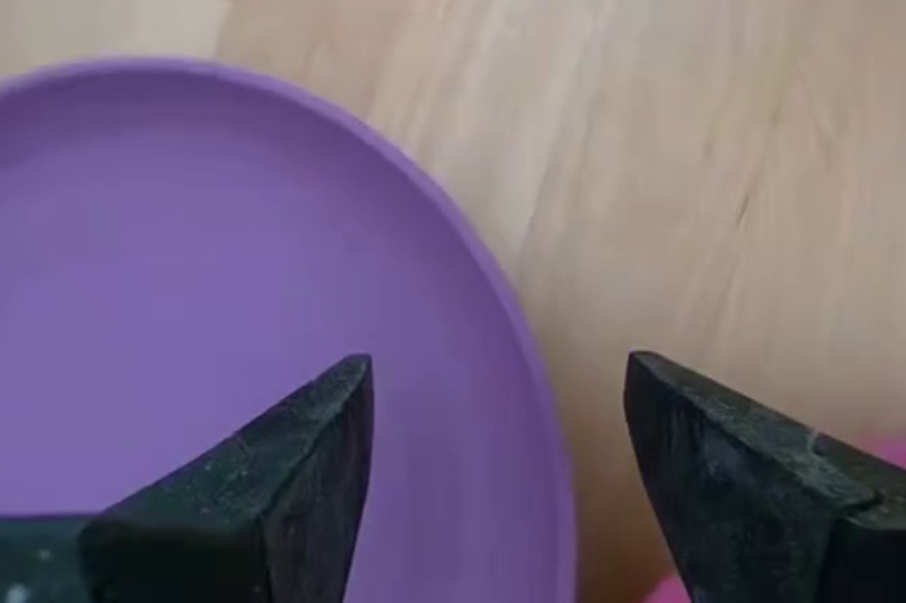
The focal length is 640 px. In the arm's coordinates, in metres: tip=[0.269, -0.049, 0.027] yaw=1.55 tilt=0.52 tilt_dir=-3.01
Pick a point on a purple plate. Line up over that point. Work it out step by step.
Purple plate: pixel (102, 312)
Where the gripper would land: (502, 389)
Gap right in the image ≈ -0.098 m
Gap up in the image ≈ 0.019 m
Image right, in the arm's axes = (cos(yaw), sin(yaw)) = (cos(1.55), sin(1.55)) = (0.021, 1.000)
Image up, in the arm's axes = (-sin(yaw), cos(yaw)) = (-1.000, 0.021)
Move = gap right × image right + gap up × image up = -0.098 × (0.021, 1.000) + 0.019 × (-1.000, 0.021) = (-0.021, -0.098) m
New position = tip + move = (0.269, -0.049) + (-0.021, -0.098) = (0.248, -0.147) m
Length of the move = √((-0.021)² + (-0.098)²) = 0.100 m
Lined up already (within 0.02 m)? 0.100 ≥ 0.02, so no
